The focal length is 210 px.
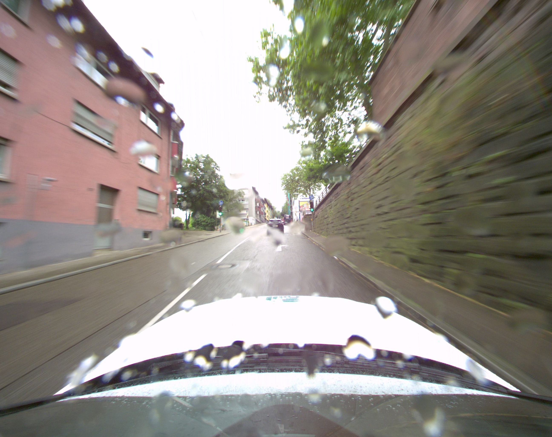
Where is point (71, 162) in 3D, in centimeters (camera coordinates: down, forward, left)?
(-222, 856, 864)

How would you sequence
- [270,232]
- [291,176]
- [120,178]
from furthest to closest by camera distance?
[291,176]
[270,232]
[120,178]

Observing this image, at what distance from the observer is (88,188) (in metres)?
9.27

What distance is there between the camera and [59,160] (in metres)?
8.13

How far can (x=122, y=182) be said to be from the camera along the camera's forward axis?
1133 cm

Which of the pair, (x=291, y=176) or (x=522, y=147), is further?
(x=291, y=176)

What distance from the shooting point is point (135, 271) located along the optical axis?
6742 millimetres

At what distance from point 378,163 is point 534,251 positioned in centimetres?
584

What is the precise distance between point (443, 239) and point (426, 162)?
79.0 inches

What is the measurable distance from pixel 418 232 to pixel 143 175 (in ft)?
48.3

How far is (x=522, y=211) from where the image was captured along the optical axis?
2.92m

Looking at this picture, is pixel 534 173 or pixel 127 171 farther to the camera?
pixel 127 171

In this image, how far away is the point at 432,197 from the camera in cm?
481

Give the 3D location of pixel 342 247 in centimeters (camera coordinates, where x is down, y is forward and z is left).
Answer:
(145, 1008, -305)

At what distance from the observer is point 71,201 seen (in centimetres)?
854

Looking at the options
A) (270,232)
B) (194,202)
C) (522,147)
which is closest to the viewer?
(522,147)

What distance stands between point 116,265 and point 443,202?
10.6 metres

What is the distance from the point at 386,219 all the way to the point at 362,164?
12.7ft

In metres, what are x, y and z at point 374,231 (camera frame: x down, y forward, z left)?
(0.52, 7.54, -3.45)

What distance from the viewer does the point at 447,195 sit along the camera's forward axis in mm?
4347

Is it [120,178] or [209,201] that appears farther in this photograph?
[209,201]

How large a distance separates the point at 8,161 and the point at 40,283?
4.29m

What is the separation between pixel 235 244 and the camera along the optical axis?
1271 cm
